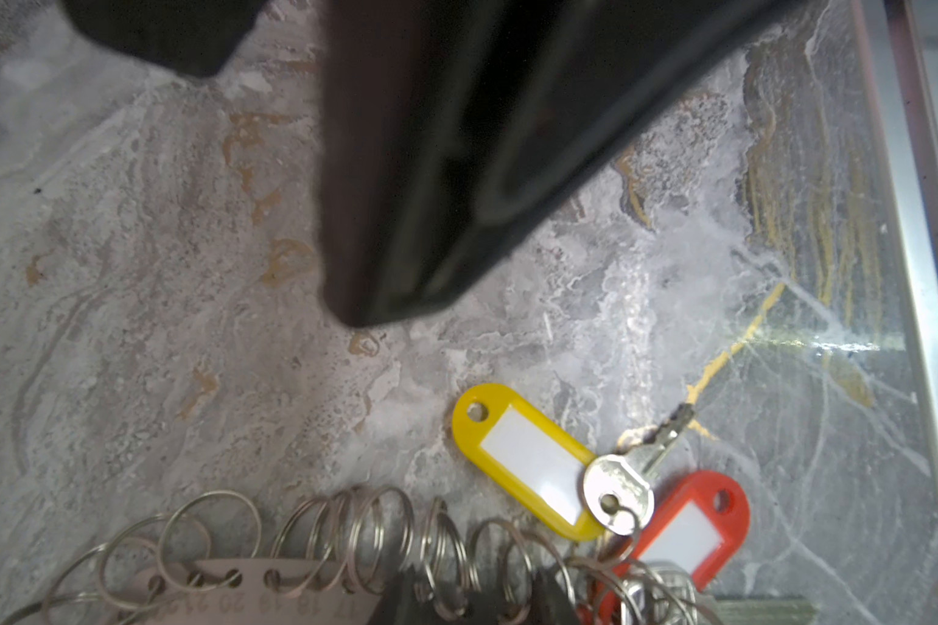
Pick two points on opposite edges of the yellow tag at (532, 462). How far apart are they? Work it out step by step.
Real size ≈ 2.1 cm
Endpoints: (509, 492), (560, 428)
Size in pixels = √((560 − 509)² + (492 − 428)²) = 82 px
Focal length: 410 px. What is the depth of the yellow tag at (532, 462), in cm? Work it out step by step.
Depth = focal length × real size ÷ size in pixels = 410 × 2.1 ÷ 82 = 10.5 cm
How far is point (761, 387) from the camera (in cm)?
11.9
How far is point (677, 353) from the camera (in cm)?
12.0
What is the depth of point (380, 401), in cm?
11.7
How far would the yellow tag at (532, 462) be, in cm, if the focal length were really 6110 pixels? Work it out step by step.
Depth = focal length × real size ÷ size in pixels = 6110 × 2.1 ÷ 82 = 156.5 cm
